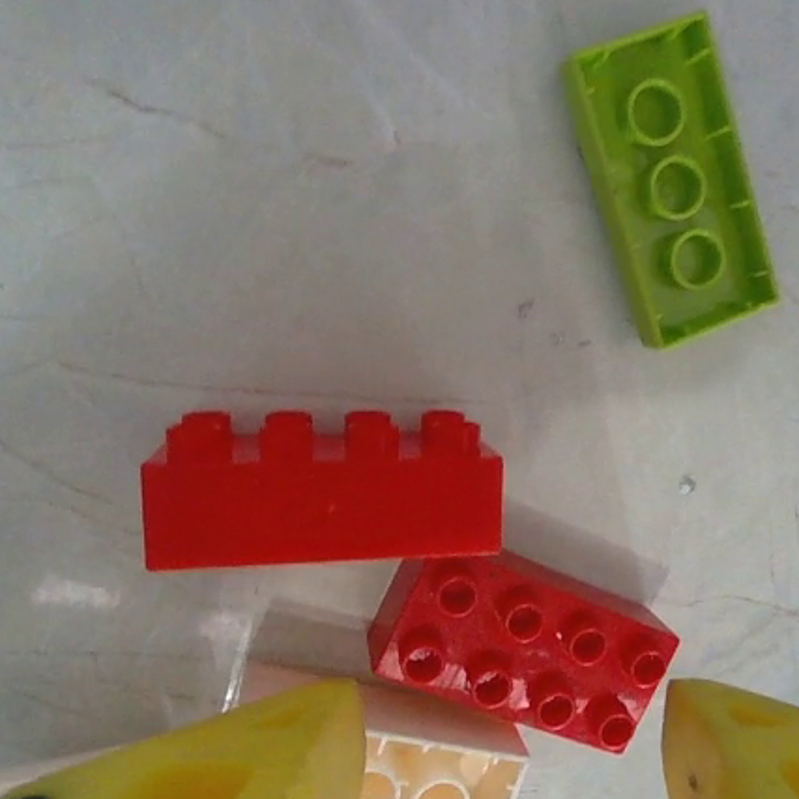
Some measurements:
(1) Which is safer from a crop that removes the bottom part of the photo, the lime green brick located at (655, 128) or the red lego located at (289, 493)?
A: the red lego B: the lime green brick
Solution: B
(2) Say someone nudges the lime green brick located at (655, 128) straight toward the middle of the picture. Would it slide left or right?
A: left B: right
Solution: A
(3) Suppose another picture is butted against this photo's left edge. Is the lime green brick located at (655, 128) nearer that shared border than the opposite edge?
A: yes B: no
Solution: B
